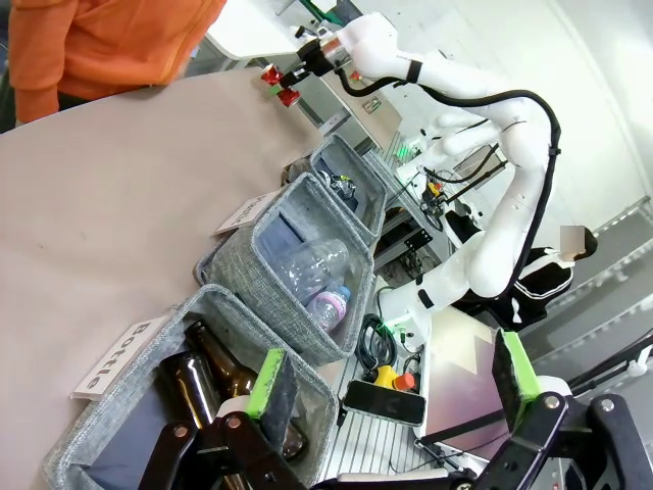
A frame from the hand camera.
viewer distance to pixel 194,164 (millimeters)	585
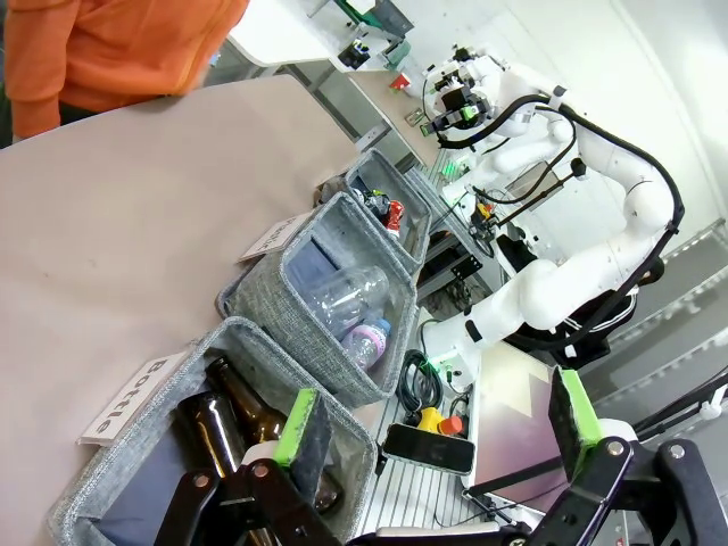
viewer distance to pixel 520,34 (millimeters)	2408
